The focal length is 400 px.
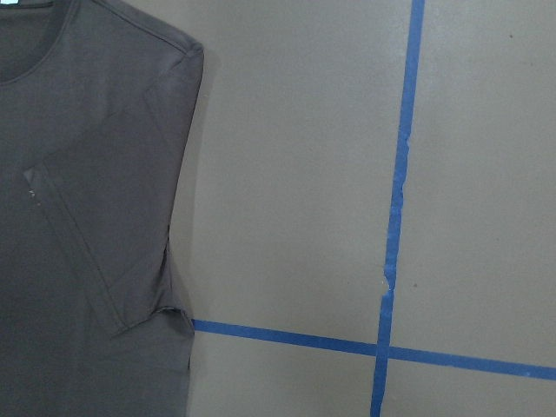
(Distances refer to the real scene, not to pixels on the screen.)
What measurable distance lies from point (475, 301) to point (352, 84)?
7.99 inches

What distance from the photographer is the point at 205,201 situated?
352mm

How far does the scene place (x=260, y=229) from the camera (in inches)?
13.57

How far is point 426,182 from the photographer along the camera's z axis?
327 millimetres

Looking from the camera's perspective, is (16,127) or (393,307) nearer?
(393,307)

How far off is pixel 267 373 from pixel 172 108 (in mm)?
245

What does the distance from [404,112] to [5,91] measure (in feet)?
1.212

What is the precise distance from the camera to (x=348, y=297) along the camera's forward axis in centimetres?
33.3

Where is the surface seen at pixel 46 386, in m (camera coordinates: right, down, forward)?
(-0.212, 0.163, 0.364)

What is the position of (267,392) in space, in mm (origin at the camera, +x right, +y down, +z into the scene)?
(-10, 157, 340)

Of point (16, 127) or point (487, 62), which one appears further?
point (16, 127)

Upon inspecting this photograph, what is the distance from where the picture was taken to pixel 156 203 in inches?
13.99

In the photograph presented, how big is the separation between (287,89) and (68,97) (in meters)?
0.205

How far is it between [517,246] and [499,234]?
1.7cm

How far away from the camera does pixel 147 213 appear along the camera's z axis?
0.355m

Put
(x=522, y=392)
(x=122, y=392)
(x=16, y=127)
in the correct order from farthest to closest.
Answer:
(x=16, y=127)
(x=122, y=392)
(x=522, y=392)

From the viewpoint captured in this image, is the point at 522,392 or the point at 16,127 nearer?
the point at 522,392

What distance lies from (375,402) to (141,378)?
0.663ft

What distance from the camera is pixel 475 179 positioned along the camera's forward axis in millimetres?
322

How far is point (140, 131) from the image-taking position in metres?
0.360

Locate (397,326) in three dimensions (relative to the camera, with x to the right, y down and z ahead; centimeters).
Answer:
(9.6, 9.7, 32.7)

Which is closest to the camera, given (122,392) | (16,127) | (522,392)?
(522,392)

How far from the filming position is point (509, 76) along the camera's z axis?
0.321 metres
